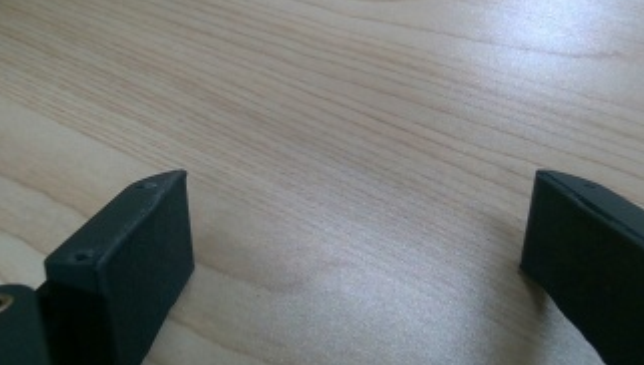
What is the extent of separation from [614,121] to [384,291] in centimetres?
8.4

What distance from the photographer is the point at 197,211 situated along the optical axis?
0.111 m

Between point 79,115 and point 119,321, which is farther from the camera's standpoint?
point 79,115

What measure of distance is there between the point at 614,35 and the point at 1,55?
0.640 feet

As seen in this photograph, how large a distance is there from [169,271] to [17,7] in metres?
0.125

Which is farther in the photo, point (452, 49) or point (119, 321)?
point (452, 49)

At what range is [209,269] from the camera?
104 mm

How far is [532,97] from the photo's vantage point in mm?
126

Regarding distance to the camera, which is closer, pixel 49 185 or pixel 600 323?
pixel 600 323

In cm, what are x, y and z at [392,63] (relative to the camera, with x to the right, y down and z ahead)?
(2.1, -3.7, 13.2)

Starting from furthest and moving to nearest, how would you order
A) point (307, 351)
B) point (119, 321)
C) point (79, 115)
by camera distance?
1. point (79, 115)
2. point (307, 351)
3. point (119, 321)

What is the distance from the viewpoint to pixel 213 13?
0.468 feet

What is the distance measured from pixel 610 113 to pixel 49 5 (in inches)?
7.14

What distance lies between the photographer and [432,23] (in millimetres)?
140

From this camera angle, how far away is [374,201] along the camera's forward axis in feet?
0.367

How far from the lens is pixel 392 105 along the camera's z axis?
12.5cm

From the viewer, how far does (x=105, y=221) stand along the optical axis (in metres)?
0.068

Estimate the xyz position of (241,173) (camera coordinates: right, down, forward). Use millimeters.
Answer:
(-21, -2, 116)

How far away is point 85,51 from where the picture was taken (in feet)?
0.445

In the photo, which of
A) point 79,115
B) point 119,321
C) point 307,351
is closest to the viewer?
point 119,321

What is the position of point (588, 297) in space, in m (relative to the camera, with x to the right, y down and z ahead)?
(0.045, 0.020, 0.074)

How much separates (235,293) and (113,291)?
42 millimetres

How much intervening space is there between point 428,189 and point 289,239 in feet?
0.124
